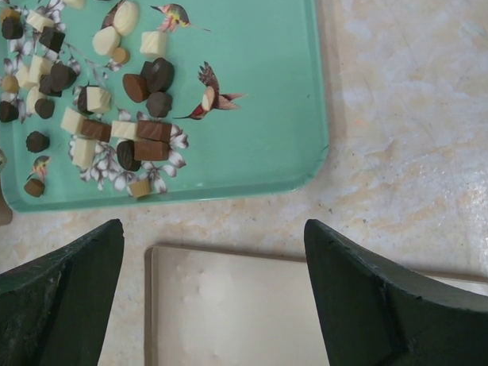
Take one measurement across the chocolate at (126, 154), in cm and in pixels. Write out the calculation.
Physical span ≈ 3.4 cm
Edges: (122, 141), (132, 171)
Span in the image = √((132 - 122)² + (171 - 141)²) = 32 px
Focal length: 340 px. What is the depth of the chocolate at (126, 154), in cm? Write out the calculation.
Distance from the camera = focal length × physical span / span in the image = 340 × 3.4 / 32 = 36.1 cm
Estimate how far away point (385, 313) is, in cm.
7.7
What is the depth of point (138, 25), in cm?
38.7
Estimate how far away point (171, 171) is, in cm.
37.1
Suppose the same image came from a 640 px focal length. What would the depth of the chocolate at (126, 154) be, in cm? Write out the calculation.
Distance from the camera = focal length × physical span / span in the image = 640 × 3.4 / 32 = 68.0 cm
